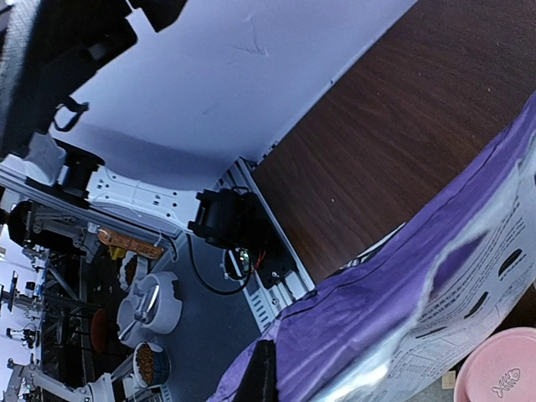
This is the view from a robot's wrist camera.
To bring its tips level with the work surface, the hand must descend 0.29 m.
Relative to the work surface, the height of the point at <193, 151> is 0.10 m.
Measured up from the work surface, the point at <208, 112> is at 0.14 m.
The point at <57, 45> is 0.40 m above the work surface.
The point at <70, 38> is 0.40 m above the work surface.
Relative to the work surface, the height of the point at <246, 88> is 0.11 m.
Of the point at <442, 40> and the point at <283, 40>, the point at <442, 40> is lower.
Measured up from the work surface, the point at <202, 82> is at 0.19 m.
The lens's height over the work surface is 0.38 m.
